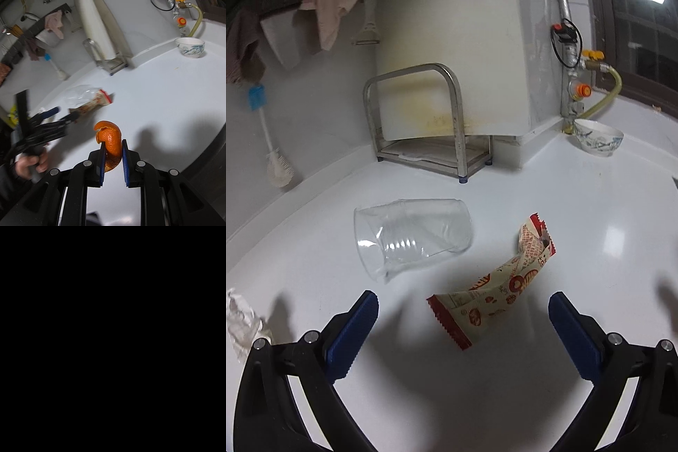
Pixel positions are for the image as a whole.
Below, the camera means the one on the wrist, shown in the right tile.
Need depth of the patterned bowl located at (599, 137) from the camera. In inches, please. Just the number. 12.4
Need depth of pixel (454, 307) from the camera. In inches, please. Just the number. 4.8
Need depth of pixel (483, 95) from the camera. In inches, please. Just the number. 8.4
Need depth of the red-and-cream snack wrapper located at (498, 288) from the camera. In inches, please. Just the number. 4.9
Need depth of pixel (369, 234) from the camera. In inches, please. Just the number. 6.0
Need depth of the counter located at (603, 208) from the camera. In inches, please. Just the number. 9.0
